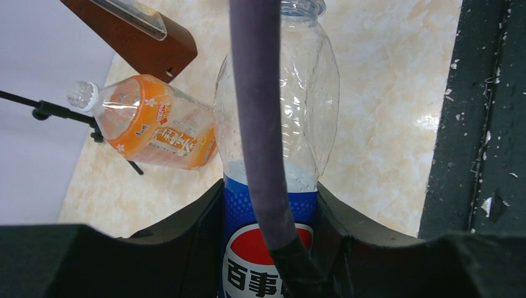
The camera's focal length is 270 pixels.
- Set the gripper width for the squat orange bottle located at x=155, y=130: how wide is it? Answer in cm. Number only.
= 9.9
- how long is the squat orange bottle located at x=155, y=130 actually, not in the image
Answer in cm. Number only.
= 18.9
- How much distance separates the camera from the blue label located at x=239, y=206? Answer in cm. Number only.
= 10.5
